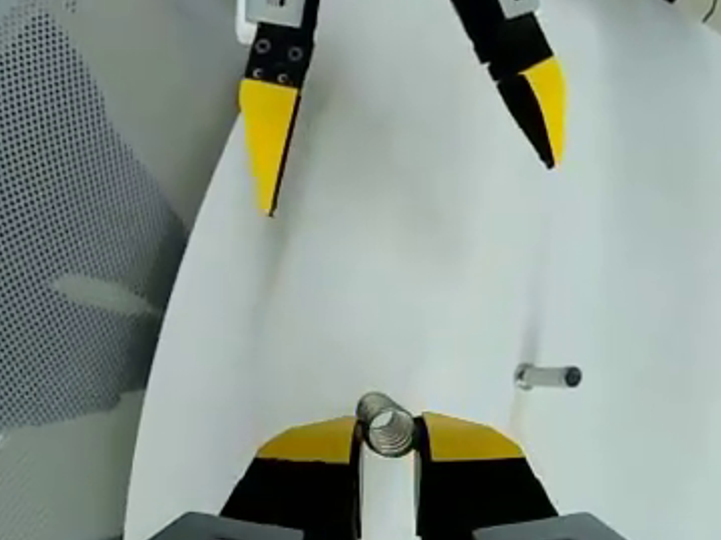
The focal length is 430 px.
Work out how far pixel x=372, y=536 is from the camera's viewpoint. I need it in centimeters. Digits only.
22
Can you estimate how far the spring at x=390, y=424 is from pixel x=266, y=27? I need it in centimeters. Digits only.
14
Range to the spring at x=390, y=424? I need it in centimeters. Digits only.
12
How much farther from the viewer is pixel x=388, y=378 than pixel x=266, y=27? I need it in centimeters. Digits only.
11
